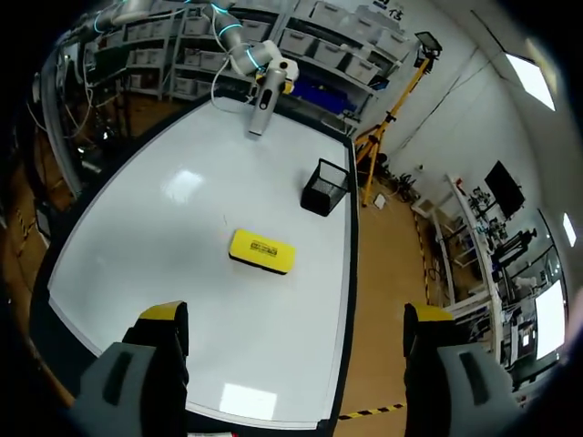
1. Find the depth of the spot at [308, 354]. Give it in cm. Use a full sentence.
The spot at [308, 354] is at a depth of 26.5 centimeters.
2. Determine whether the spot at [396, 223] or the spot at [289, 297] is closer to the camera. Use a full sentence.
In the depth comparison of the spot at [396, 223] and the spot at [289, 297], the closer one is the spot at [289, 297].
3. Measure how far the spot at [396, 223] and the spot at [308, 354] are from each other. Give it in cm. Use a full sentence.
In the real scene, the spot at [396, 223] and the spot at [308, 354] are separated by 203.6 centimeters, point to point.
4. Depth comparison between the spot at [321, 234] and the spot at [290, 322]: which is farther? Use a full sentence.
Of the spot at [321, 234] and the spot at [290, 322], the more remote from the camera is the spot at [321, 234].
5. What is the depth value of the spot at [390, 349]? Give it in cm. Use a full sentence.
By my estimate, the spot at [390, 349] is 110.2 centimeters from the camera.
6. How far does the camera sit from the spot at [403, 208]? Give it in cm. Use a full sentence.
The camera is separated from the spot at [403, 208] by 220.6 centimeters.
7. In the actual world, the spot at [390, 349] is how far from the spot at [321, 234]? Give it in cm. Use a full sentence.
A string stretched from the spot at [390, 349] to the spot at [321, 234] would measure 133.9 centimeters.
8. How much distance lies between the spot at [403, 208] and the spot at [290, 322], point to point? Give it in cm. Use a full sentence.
The distance separating the spot at [403, 208] and the spot at [290, 322] is roughly 239.7 centimeters.
